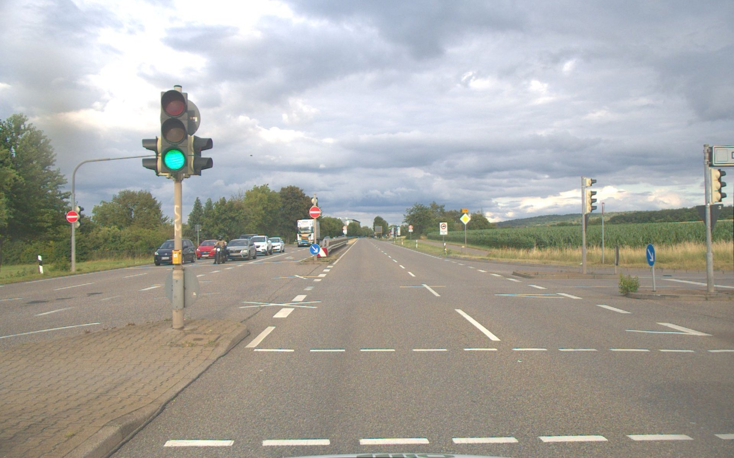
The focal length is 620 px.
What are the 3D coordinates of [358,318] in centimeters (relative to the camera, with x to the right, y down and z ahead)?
(-28, 168, 1159)

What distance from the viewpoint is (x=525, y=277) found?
77.3 feet

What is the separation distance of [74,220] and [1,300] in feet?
52.8

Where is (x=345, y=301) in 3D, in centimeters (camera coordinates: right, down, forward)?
(-67, 173, 1464)

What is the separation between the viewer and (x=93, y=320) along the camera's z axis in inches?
456

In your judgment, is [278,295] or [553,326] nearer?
[553,326]

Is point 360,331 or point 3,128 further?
point 3,128

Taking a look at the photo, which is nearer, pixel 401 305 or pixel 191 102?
pixel 191 102

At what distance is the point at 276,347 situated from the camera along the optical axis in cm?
843

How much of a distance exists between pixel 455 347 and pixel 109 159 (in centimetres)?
2973

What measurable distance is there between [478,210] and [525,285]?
24.8 meters

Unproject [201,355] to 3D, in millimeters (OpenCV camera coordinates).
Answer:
(-2145, 1551, 7704)

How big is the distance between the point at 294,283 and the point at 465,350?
11993mm

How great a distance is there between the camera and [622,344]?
892 centimetres

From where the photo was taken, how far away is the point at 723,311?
13.2 m

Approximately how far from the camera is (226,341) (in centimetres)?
840

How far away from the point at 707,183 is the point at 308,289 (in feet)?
36.7

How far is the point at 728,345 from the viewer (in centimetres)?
904

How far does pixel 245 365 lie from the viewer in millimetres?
7250

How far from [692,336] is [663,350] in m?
1.63

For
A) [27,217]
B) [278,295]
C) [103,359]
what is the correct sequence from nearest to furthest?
[103,359]
[278,295]
[27,217]

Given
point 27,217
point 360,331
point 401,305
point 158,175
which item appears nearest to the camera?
point 158,175

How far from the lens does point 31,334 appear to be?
9950 millimetres
